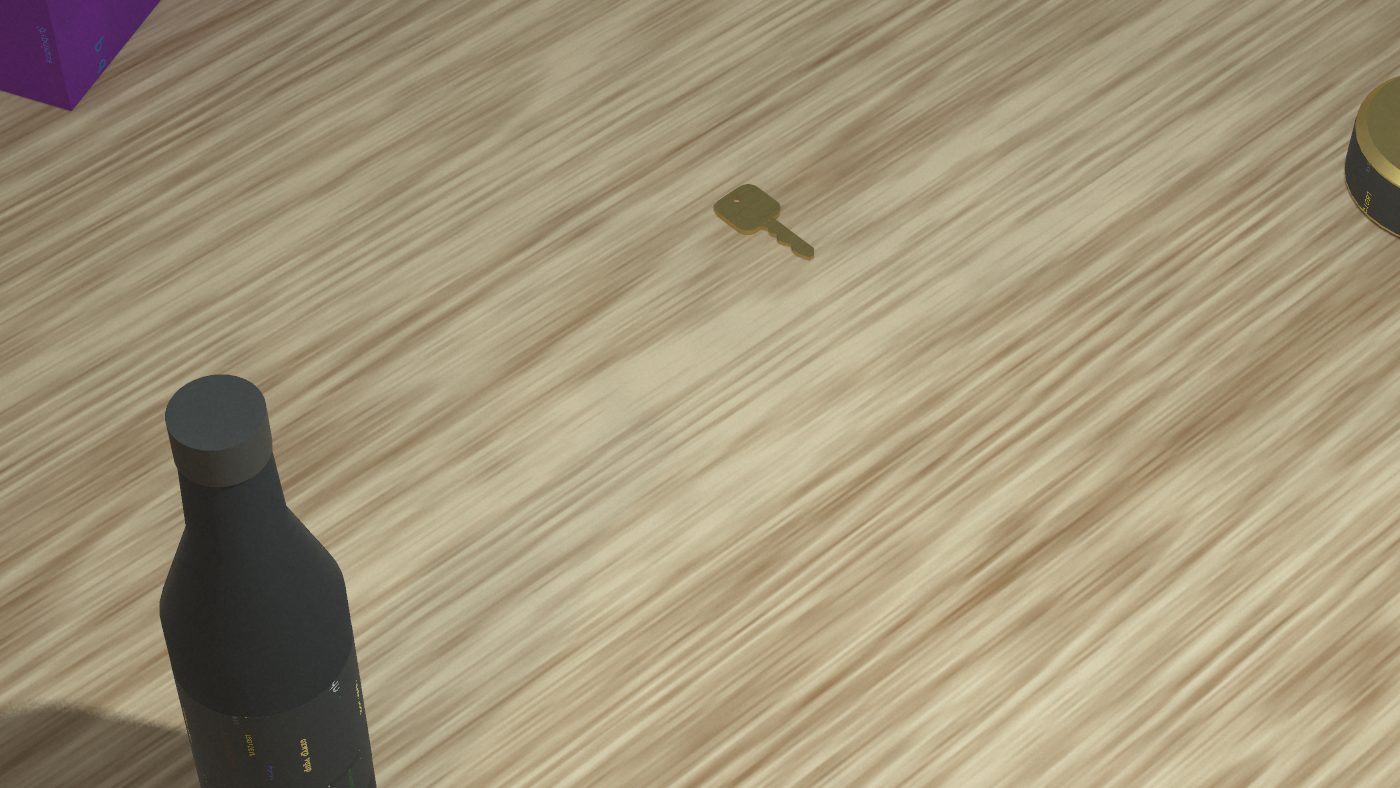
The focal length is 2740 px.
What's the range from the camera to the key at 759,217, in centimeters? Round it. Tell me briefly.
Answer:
The key at 759,217 sits about 119 cm away.
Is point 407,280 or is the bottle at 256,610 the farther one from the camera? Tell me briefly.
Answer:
It would be point 407,280.
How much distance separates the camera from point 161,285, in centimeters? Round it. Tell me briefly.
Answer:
116 cm.
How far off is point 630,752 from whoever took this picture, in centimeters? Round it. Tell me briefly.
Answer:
101 cm or so.
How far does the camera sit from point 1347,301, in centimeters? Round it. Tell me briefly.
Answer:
About 116 cm.
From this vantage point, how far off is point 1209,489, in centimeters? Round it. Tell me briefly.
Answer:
Point 1209,489 sits about 109 cm away.
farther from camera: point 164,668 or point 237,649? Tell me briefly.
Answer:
point 164,668
